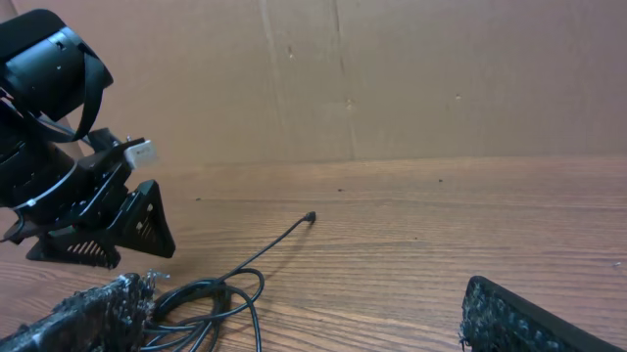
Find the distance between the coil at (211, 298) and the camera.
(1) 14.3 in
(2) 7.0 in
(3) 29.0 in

1

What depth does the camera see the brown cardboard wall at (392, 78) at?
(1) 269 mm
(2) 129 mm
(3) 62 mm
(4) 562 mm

4

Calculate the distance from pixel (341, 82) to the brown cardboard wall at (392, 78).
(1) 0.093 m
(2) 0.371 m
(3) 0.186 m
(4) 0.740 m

1

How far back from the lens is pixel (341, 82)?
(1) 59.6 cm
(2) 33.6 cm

1

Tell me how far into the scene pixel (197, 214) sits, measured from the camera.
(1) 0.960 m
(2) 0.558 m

2

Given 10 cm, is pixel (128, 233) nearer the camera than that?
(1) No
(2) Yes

1

